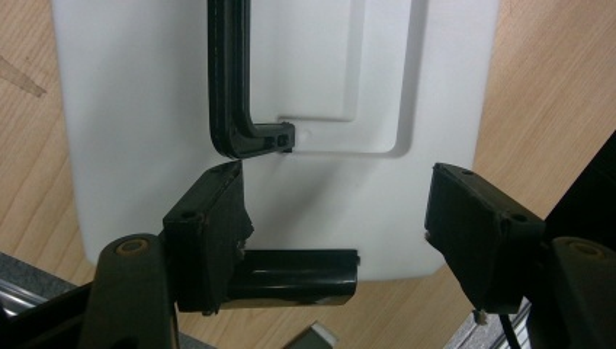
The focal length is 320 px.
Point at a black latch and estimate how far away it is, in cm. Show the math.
Pixel: (297, 278)
Opposite edges: (291, 250), (291, 304)
Size in pixels = 304 - 250 = 54 px
True size ≈ 2.6 cm
Depth = focal length × true size / size in pixels = 320 × 2.6 / 54 = 15.4 cm
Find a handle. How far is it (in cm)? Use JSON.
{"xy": [231, 95], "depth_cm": 7.9}
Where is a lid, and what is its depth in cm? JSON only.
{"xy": [349, 80], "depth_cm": 13.3}
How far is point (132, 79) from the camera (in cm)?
12.4
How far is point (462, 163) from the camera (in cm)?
14.3
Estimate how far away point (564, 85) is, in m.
0.168
